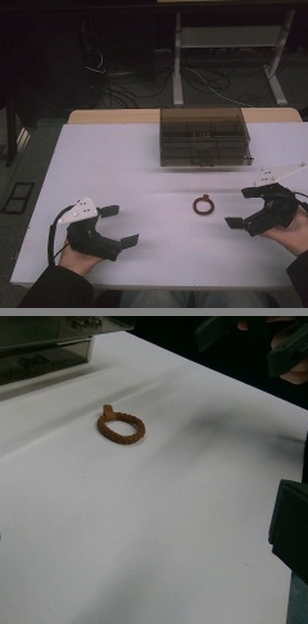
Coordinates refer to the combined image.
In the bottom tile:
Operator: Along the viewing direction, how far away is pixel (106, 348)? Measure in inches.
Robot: Approximately 19.6 inches.
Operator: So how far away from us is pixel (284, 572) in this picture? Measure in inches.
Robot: Roughly 8.9 inches from the viewpoint.
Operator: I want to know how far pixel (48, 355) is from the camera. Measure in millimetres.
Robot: Roughly 337 millimetres from the viewpoint.
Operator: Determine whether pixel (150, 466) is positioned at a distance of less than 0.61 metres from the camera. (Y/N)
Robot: Y
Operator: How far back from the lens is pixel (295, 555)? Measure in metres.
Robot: 0.085 metres.
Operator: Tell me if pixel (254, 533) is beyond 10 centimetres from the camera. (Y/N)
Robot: Y
